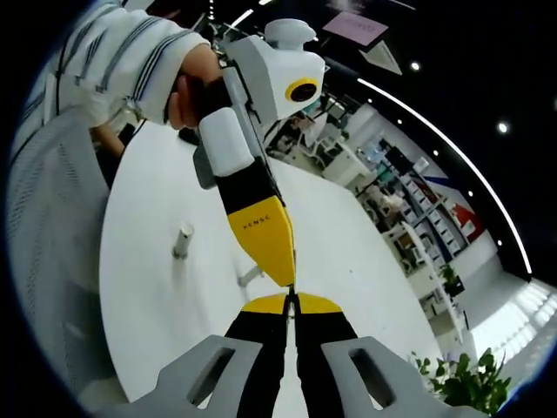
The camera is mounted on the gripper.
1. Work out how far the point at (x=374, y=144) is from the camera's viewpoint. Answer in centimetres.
496.4 centimetres
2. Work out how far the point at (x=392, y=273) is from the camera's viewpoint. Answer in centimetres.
74.7 centimetres
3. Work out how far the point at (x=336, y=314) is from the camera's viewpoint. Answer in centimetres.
7.8 centimetres
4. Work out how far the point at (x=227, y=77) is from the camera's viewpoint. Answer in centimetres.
8.3 centimetres
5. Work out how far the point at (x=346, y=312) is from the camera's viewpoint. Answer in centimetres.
38.3 centimetres
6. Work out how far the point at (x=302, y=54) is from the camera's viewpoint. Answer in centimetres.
9.3 centimetres
